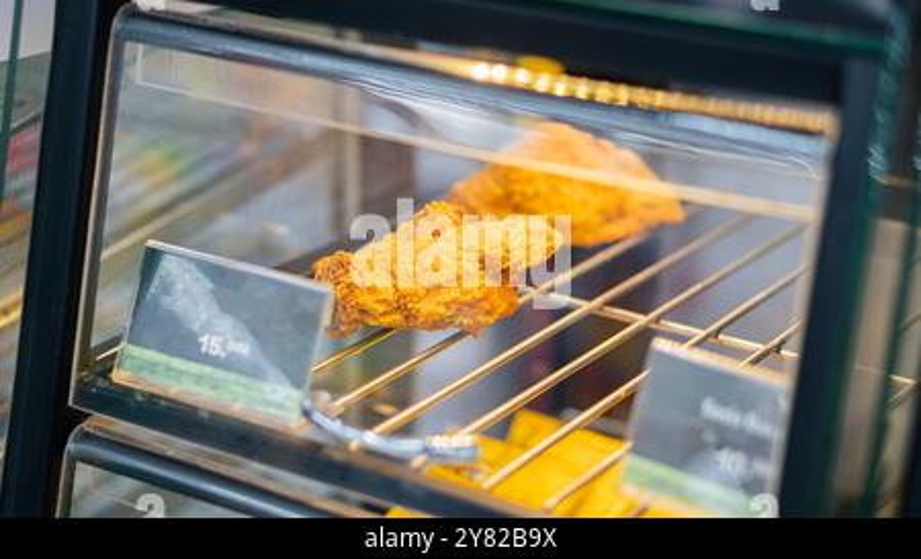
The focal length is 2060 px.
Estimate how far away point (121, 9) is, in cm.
97.8
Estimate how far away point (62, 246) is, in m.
0.977
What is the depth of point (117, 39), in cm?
97.7
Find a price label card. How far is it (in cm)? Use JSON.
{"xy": [224, 334], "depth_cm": 94.3}
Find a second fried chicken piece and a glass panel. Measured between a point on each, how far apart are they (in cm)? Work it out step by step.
Second fried chicken piece: pixel (436, 271), depth ≈ 103.1 cm
Glass panel: pixel (436, 148), depth ≈ 104.7 cm
Difference in the image plane ≈ 6.3 cm
Depth difference = 104.7 - 103.1 = 1.6 cm
Total distance = √(difference in the image plane² + depth difference²) = √(6.3² + 1.6²) = 6.5 cm
